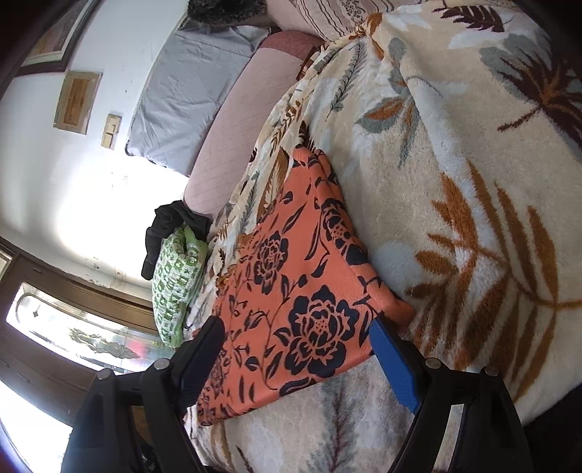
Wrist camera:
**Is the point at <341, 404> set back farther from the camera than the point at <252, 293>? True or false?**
False

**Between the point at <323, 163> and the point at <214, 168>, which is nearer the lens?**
point at <323, 163>

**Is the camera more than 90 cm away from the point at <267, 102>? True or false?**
False

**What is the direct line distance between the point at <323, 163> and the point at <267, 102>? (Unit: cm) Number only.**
46.9

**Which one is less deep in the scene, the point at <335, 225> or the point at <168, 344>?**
point at <335, 225>

